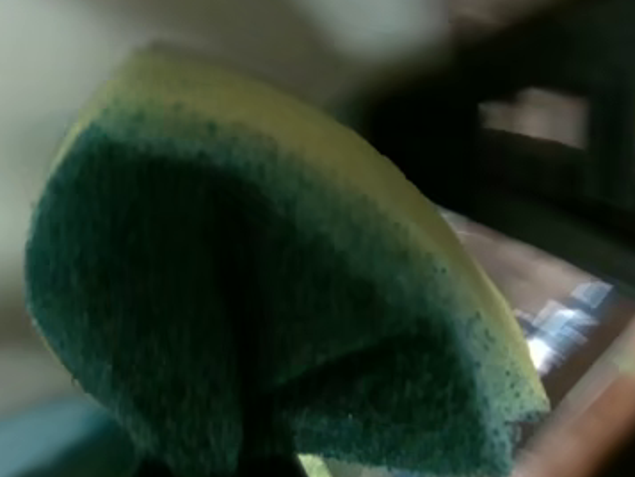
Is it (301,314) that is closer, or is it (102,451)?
(301,314)

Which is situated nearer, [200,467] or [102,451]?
[200,467]

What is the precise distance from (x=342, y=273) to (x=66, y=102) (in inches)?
1.79

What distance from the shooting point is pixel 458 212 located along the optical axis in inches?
3.92

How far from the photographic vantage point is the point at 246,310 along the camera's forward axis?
3.07 inches

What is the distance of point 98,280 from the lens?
0.248 ft

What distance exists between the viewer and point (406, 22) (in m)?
0.118

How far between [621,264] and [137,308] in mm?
68

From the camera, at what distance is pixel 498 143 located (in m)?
0.097

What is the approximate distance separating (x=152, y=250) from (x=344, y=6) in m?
0.059

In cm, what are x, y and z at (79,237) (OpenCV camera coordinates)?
(-3.2, 0.0, 7.4)

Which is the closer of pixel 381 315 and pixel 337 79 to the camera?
pixel 381 315

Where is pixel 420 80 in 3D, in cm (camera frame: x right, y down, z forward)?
(1.5, -2.4, 9.2)

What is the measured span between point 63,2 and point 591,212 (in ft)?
0.263

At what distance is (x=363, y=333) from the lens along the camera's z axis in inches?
3.17

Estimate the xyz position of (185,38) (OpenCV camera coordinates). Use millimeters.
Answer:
(-20, -31, 87)

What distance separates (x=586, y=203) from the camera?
92 millimetres

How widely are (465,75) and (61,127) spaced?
5.9 centimetres

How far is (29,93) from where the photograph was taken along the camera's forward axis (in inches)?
2.90

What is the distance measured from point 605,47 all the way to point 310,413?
0.197ft

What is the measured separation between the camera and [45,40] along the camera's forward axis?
0.073m
